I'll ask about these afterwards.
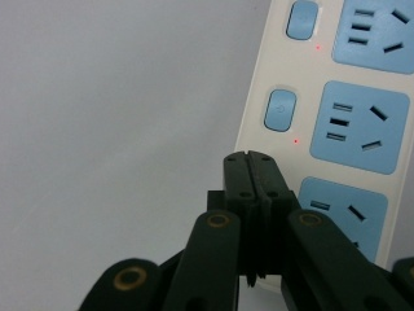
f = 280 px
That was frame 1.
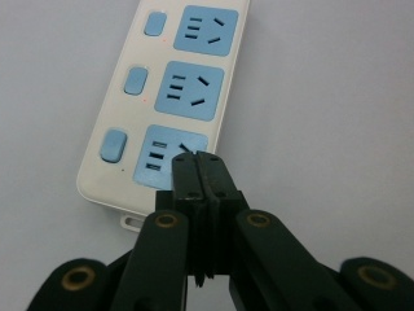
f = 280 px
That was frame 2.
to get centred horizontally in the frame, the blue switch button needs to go right.
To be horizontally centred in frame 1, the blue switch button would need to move left.
